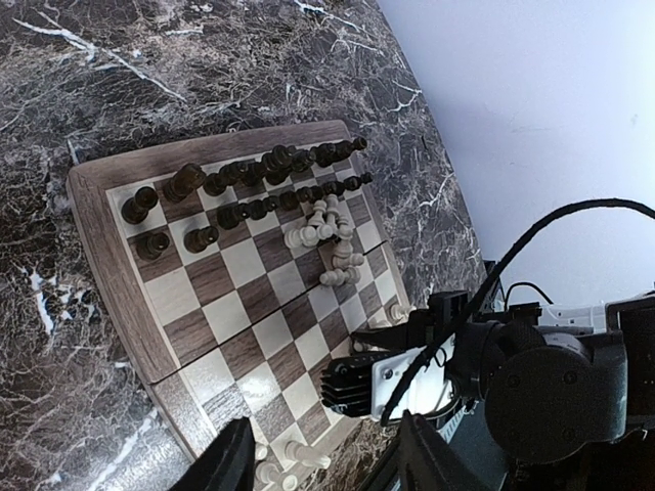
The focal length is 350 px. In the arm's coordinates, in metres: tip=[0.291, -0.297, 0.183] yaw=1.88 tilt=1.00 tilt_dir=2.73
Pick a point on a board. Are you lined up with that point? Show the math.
Board: pixel (230, 329)
Spot straight below the gripper: (158, 381)
Offset right in the picture ≈ 0.053 m
Offset up in the picture ≈ 0.037 m
Picture right, in the arm's axes = (cos(yaw), sin(yaw)) = (cos(1.88), sin(1.88)) = (-0.304, 0.953)
Picture up, in the arm's axes = (-sin(yaw), cos(yaw)) = (-0.953, -0.304)
Move = offset right * picture right + offset up * picture up = 0.053 * (-0.304, 0.953) + 0.037 * (-0.953, -0.304) = (-0.051, 0.039) m
Goal = tip + move = (0.291, -0.297) + (-0.051, 0.039) = (0.240, -0.258) m
Distance to move = sqrt((-0.051)^2 + 0.039^2) = 0.064 m
Lined up (within 0.02 m)? 0.064 >= 0.02, so no
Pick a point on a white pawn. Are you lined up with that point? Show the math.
White pawn: pixel (299, 452)
Spot straight below the gripper: (158, 381)
Offset right in the picture ≈ 0.104 m
Offset up in the picture ≈ -0.059 m
Picture right, in the arm's axes = (cos(yaw), sin(yaw)) = (cos(1.88), sin(1.88)) = (-0.304, 0.953)
Picture up, in the arm's axes = (-sin(yaw), cos(yaw)) = (-0.953, -0.304)
Move = offset right * picture right + offset up * picture up = 0.104 * (-0.304, 0.953) + (-0.059) * (-0.953, -0.304) = (0.025, 0.117) m
Goal = tip + move = (0.291, -0.297) + (0.025, 0.117) = (0.316, -0.180) m
Distance to move = sqrt(0.025^2 + 0.117^2) = 0.120 m
Lined up (within 0.02 m)? 0.120 >= 0.02, so no
